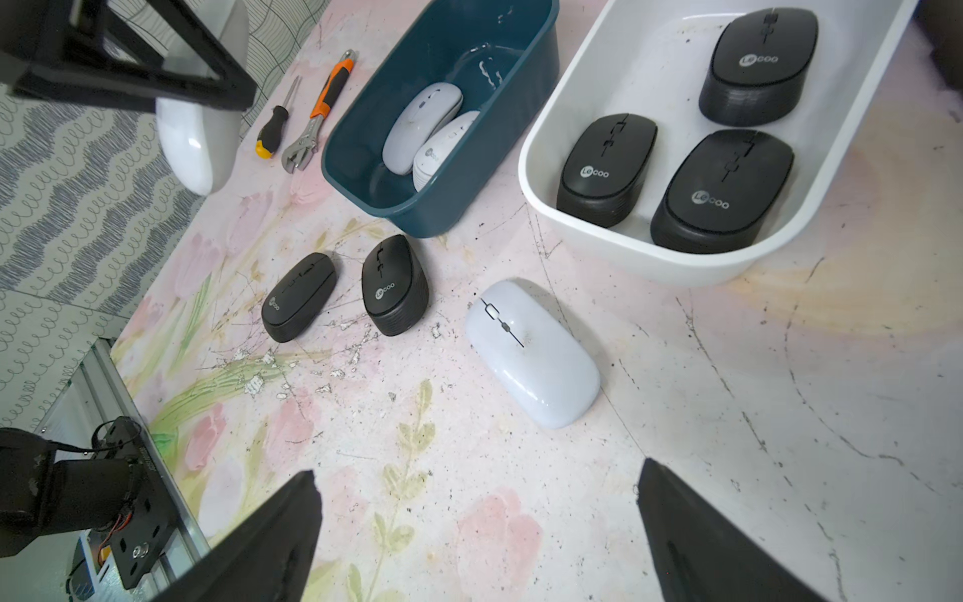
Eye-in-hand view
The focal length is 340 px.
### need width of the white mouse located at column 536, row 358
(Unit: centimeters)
Around 5.5 centimeters, I'd say.

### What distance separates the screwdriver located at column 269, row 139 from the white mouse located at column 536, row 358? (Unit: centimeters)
About 51.6 centimeters, straight-line.

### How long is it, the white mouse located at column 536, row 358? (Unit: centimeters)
Somewhere around 10.8 centimeters.

